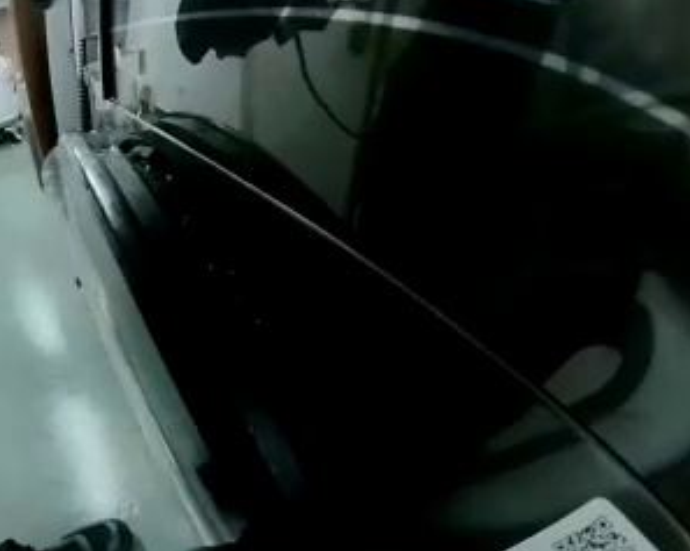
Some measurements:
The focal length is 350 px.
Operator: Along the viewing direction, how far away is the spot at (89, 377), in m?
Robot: 0.776 metres
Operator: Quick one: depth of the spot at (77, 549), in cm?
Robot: 38.8 centimetres
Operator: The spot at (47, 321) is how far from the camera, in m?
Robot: 0.909 metres
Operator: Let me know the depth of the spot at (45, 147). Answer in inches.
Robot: 47.9 inches
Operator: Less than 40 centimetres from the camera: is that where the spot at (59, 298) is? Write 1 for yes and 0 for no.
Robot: 0
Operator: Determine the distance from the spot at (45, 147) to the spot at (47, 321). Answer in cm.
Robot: 83.2 centimetres
